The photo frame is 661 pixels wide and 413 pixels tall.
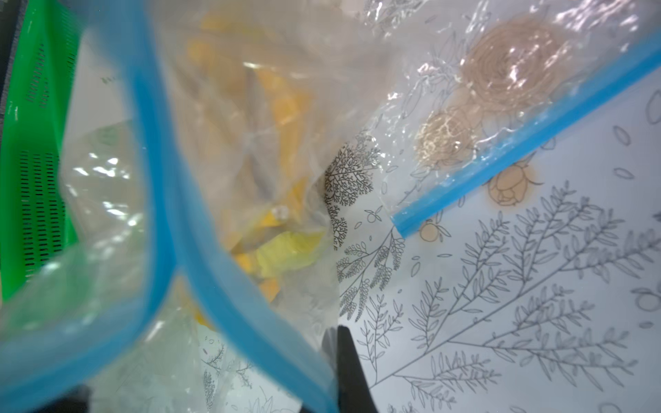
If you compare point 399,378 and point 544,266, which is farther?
point 399,378

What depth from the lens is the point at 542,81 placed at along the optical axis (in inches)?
4.41

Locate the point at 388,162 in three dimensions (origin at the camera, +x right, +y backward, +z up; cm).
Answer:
(3.6, -14.9, 2.7)

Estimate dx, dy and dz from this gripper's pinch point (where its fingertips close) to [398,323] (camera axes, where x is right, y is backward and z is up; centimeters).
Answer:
(3.9, -4.6, -1.5)

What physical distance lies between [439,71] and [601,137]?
0.262ft

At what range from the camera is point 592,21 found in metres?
0.104

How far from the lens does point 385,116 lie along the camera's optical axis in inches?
5.93

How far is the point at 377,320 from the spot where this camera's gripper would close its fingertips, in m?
0.062

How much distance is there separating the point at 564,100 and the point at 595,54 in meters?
0.020

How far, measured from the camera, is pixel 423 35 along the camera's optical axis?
14.1 centimetres

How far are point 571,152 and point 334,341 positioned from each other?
0.431ft

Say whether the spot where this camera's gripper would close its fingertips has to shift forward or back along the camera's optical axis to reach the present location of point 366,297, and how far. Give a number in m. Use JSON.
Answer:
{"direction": "forward", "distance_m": 0.057}

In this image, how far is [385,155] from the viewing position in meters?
0.150

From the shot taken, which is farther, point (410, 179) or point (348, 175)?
point (348, 175)

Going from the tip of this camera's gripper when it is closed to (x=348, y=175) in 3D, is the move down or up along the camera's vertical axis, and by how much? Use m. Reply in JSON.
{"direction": "up", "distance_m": 0.072}

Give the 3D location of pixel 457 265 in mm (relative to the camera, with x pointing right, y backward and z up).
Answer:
(68, -127, -29)

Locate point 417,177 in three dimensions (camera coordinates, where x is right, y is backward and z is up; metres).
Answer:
(0.051, -0.139, 0.017)

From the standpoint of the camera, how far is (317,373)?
0.069 meters

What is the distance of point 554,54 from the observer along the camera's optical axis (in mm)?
110

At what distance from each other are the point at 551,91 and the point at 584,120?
0.018 m

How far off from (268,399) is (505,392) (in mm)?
170

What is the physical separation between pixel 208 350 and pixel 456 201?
0.857 feet

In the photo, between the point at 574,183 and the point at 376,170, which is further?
the point at 376,170

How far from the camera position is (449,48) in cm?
13.3

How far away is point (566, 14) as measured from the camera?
10.9 centimetres
